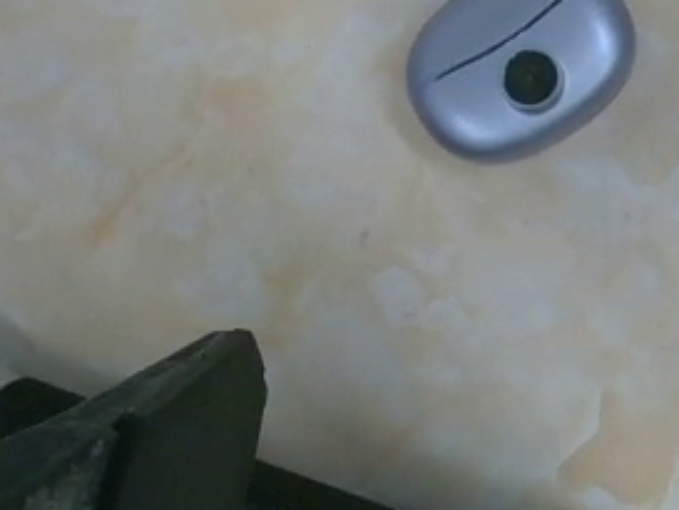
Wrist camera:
What is the distance between the camera and point 603,344?
Answer:
296 millimetres.
For this image, determine the depth of point 386,471.
Answer:
315 millimetres.
Depth to point 314,23, please.
Answer:
321 millimetres.
Any idea how far point 379,26 is from point 314,23?
Answer:
19 millimetres.
How far into the scene is point 379,26, counting from the camera?
Answer:
315 millimetres.
So how far away from us is point 635,150 in this picture?
Answer:
293 millimetres.
i need the depth for point 329,60
Answer:
320 millimetres.
